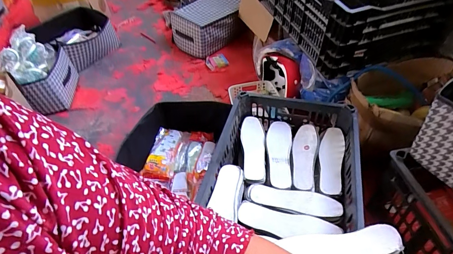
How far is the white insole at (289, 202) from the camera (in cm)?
71.9
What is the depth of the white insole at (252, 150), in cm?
82.8
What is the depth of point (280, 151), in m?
0.81
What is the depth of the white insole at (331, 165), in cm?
79.8
